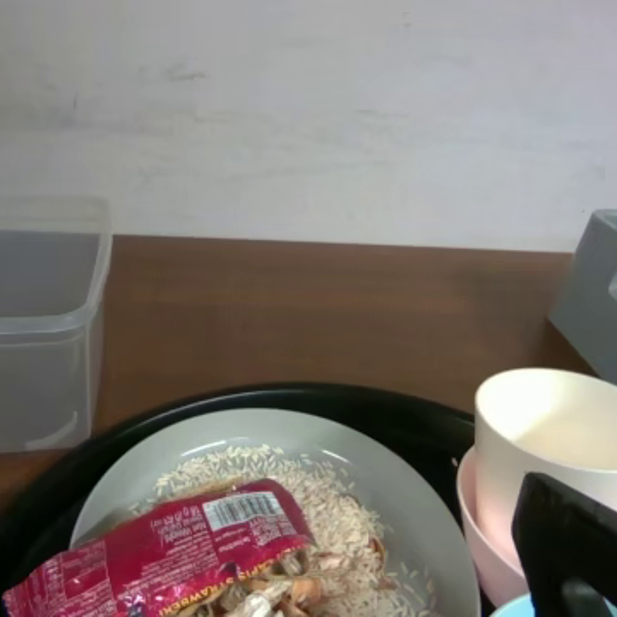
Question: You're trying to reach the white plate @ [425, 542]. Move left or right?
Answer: Right.

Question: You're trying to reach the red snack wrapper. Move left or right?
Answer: Left.

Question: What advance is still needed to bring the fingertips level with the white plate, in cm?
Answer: About 12.8 cm, forward only.

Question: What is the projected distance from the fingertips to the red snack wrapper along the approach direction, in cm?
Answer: Approximately 8.9 cm.

